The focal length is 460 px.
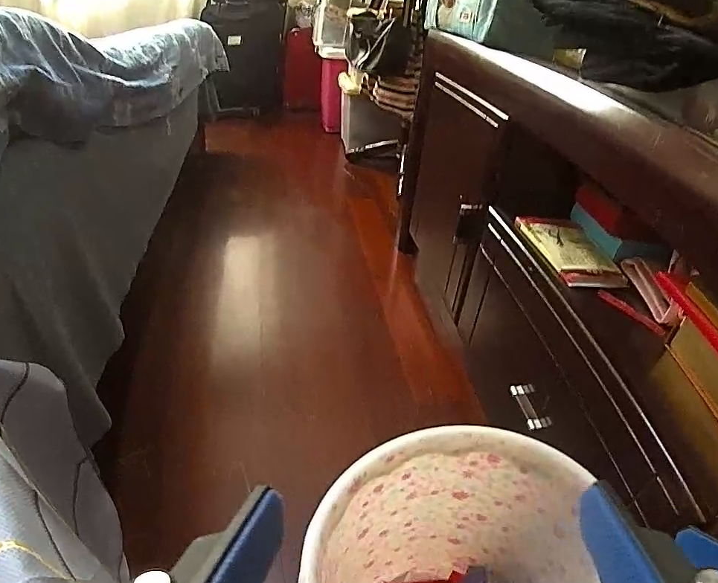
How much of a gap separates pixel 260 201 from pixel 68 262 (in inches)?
39.16

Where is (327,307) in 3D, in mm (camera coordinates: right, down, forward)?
(-77, 37, 1097)

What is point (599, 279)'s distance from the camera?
0.594 metres

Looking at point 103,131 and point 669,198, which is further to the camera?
point 103,131

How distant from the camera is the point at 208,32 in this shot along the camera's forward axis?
144.2cm

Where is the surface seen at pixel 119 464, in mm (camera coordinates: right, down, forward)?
(-448, 286, 708)

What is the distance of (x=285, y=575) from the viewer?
1.881ft

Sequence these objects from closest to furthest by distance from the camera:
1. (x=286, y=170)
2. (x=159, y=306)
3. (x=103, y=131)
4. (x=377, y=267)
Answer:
(x=103, y=131)
(x=159, y=306)
(x=377, y=267)
(x=286, y=170)

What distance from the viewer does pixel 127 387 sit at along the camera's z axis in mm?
851

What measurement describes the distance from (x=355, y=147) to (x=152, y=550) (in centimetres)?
165.6

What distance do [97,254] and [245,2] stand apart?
6.324 feet

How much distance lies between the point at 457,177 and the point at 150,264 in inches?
33.65

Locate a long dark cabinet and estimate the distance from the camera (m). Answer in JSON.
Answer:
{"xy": [620, 335], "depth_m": 0.509}

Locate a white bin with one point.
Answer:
(359,506)

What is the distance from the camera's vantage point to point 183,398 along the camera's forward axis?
845 mm

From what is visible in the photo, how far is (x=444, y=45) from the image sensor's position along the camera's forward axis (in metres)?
0.898

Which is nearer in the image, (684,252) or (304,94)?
(684,252)

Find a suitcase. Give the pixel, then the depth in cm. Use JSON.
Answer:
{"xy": [244, 45], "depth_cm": 208.1}

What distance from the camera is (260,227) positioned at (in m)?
1.388

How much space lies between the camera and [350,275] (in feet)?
3.963
